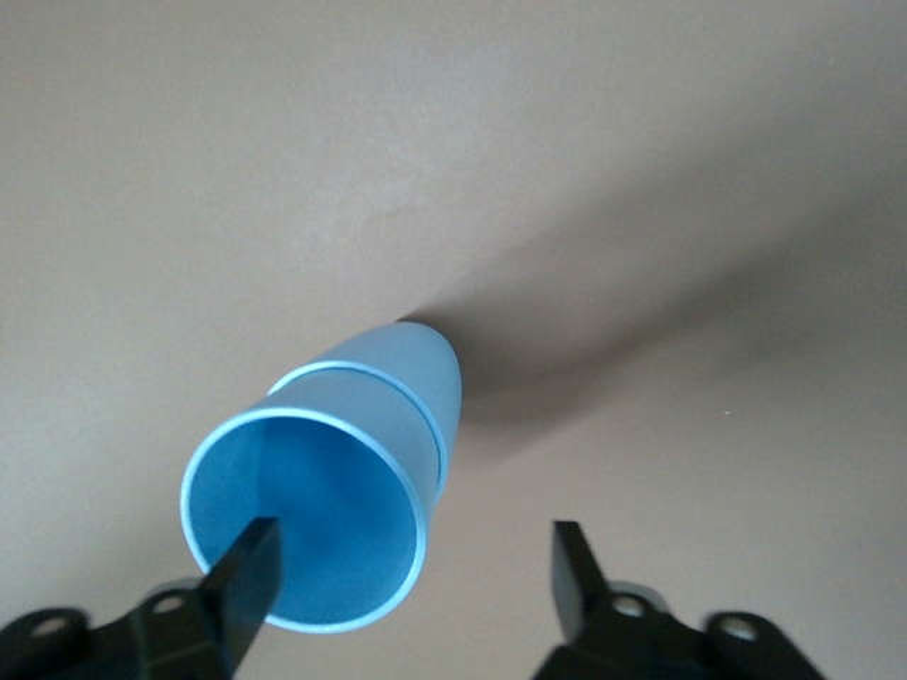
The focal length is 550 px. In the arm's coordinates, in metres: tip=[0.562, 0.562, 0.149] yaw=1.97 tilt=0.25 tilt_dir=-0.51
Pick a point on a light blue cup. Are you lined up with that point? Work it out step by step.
Light blue cup: pixel (342, 454)
Going straight down, the gripper lands at: (422, 537)
Error right in the picture: about -0.057 m
Error up in the picture: about -0.015 m (as if seen from straight overhead; perspective puts the point's pixel above the landing spot)
Picture right, in the arm's axes = (cos(yaw), sin(yaw)) = (cos(1.97), sin(1.97)) = (-0.389, 0.921)
Picture up, in the arm's axes = (-sin(yaw), cos(yaw)) = (-0.921, -0.389)
Move = error right * picture right + error up * picture up = -0.057 * (-0.389, 0.921) + (-0.015) * (-0.921, -0.389) = (0.036, -0.047) m
New position = tip + move = (0.562, 0.562) + (0.036, -0.047) = (0.598, 0.515) m
Length of the move = sqrt(0.036^2 + (-0.047)^2) = 0.059 m
Lined up (within 0.02 m)? 0.059 >= 0.02, so no
